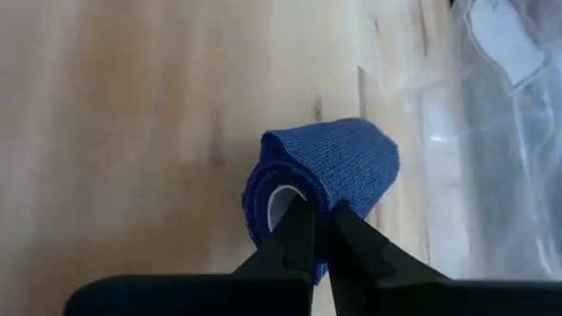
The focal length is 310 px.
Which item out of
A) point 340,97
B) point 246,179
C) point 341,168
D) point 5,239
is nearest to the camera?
point 5,239

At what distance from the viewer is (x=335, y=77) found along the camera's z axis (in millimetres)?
207

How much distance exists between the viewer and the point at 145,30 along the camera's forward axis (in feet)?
0.371

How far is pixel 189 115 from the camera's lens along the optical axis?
0.121 m

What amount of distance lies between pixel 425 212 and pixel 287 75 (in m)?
0.209

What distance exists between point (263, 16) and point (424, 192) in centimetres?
23.2

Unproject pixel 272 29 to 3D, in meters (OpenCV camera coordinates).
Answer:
(-0.004, -0.069, 0.166)

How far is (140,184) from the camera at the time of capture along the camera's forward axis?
103 mm

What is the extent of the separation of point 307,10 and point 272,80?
0.218 feet

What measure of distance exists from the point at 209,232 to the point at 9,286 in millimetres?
58

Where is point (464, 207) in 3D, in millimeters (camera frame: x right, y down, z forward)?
(242, 66, 399)

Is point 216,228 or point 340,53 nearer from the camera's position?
point 216,228

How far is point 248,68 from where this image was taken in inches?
5.86

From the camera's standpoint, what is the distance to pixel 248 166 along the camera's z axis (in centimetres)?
13.9

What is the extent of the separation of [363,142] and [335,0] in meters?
0.143

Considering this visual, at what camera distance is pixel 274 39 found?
166 mm

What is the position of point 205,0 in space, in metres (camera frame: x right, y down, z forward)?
(-0.033, -0.069, 0.135)

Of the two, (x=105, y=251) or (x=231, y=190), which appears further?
(x=231, y=190)

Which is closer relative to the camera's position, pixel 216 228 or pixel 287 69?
pixel 216 228

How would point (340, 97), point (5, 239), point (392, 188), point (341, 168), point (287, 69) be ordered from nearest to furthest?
point (5, 239)
point (341, 168)
point (287, 69)
point (340, 97)
point (392, 188)

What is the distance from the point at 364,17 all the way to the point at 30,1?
0.232 m

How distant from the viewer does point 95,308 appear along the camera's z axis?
36mm

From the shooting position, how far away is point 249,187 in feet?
0.377
